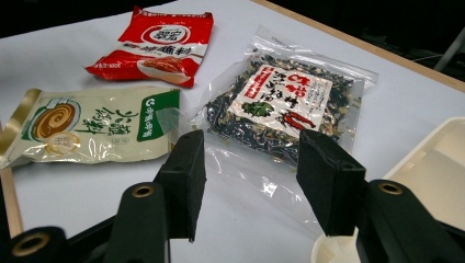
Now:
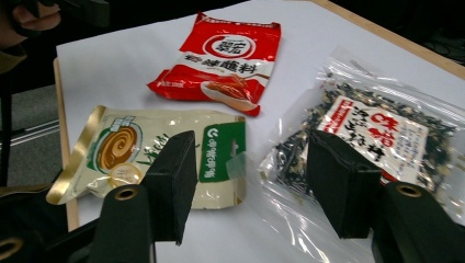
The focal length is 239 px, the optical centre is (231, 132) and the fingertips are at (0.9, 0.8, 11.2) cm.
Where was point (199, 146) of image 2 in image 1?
[138, 115]
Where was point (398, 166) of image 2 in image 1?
[308, 109]
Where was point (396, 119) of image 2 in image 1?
[308, 78]
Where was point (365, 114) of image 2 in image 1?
[283, 76]
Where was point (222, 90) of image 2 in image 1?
[157, 66]
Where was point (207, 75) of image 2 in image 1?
[145, 57]
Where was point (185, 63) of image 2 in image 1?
[123, 48]
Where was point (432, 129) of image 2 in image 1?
[336, 83]
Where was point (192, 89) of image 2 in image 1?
[129, 68]
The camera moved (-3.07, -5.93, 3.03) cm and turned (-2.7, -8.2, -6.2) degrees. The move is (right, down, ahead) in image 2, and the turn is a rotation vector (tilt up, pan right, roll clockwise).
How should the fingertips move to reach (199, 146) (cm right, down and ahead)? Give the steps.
Match in image 1: (138, 115)
Lens distortion: small
Corrected for the turn = (138, 115) rotated by (2.7, 8.2, 6.2) degrees = (178, 97)
Parallax in y = 97 - 146 = -49 px
Pixels from centre = 97 - 132 = -35 px
Depth = (focal length * move down - pixels from centre * move ahead) / parallax = (239 * (-5.93) - (-35) * 3.03) / (-49) = (-1417.27 - (-106.05)) / (-49) = -1311.22 / (-49) = 26.8 cm
Right of the camera = (x - centre x) * depth / focal length = (199 - 231) * 26.8 / 239 = -3.6 cm
Down from the camera = (y - centre y) * depth / focal length = (146 - 132) * 26.8 / 239 = 1.6 cm
Offset = (right, down, depth) - fingertips = (-3.6, 1.6, 26.8) - (0.9, 0.8, 11.2) = (-4.5, 0.8, 15.6) cm
Would the fingertips close on that exact spot? no
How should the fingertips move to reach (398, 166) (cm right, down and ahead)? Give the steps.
Match in image 1: (308, 109)
Lens distortion: small
Corrected for the turn = (308, 109) rotated by (2.7, 8.2, 6.2) degrees = (351, 107)
Parallax in y = 107 - 166 = -59 px
Pixels from centre = 107 - 132 = -25 px
Depth = (focal length * move down - pixels from centre * move ahead) / parallax = (239 * (-5.93) - (-25) * 3.03) / (-59) = (-1417.27 - (-75.75)) / (-59) = -1341.52 / (-59) = 22.7 cm
Right of the camera = (x - centre x) * depth / focal length = (398 - 231) * 22.7 / 239 = 15.9 cm
Down from the camera = (y - centre y) * depth / focal length = (166 - 132) * 22.7 / 239 = 3.2 cm
Offset = (right, down, depth) - fingertips = (15.9, 3.2, 22.7) - (0.9, 0.8, 11.2) = (15.0, 2.4, 11.5) cm
Would the fingertips close on that exact spot? no
